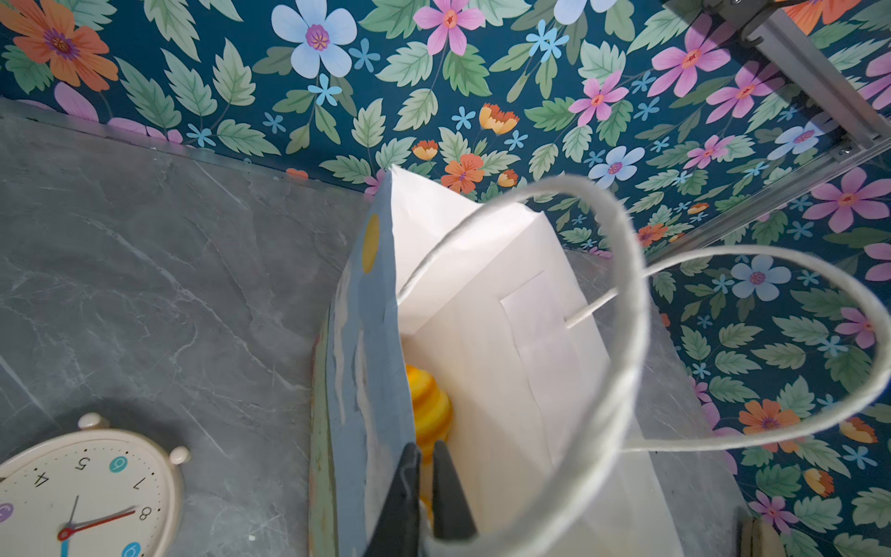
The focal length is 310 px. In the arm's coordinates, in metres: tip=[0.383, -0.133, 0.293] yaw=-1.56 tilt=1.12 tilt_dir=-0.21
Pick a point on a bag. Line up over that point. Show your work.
Bag: at (518, 418)
Spot straight below the gripper: (366, 479)
Offset right in the picture ≈ 0.109 m
Offset up in the picture ≈ 0.038 m
Picture right, in the arm's axes = (cos(yaw), sin(yaw)) = (cos(-1.56), sin(-1.56)) = (0.011, -1.000)
Picture up, in the arm's axes = (-sin(yaw), cos(yaw)) = (1.000, 0.011)
Move = offset right * picture right + offset up * picture up = 0.109 * (0.011, -1.000) + 0.038 * (1.000, 0.011) = (0.039, -0.109) m
Goal = tip + move = (0.383, -0.133) + (0.039, -0.109) = (0.422, -0.242) m
Distance to move = sqrt(0.039^2 + (-0.109)^2) = 0.116 m
Lined up before moving (within 0.02 m)? 0.116 >= 0.02, so no
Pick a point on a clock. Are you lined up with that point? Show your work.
Clock: at (91, 490)
Spot straight below the gripper: (366, 479)
Offset right in the picture ≈ -0.153 m
Offset up in the picture ≈ 0.003 m
Picture right, in the arm's axes = (cos(yaw), sin(yaw)) = (cos(-1.56), sin(-1.56)) = (0.011, -1.000)
Picture up, in the arm's axes = (-sin(yaw), cos(yaw)) = (1.000, 0.011)
Move = offset right * picture right + offset up * picture up = -0.153 * (0.011, -1.000) + 0.003 * (1.000, 0.011) = (0.001, 0.153) m
Goal = tip + move = (0.383, -0.133) + (0.001, 0.153) = (0.384, 0.020) m
Distance to move = sqrt(0.001^2 + 0.153^2) = 0.153 m
Lined up (within 0.02 m)? 0.153 >= 0.02, so no
